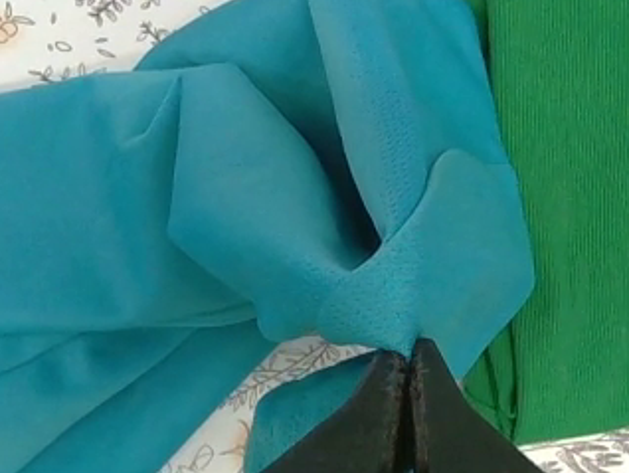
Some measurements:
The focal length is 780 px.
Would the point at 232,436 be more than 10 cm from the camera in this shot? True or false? True
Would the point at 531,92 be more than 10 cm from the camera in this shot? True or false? True
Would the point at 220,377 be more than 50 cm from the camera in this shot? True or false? False
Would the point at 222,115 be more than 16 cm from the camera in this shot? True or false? True
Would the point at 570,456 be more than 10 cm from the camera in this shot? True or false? True
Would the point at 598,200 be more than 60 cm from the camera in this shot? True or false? False
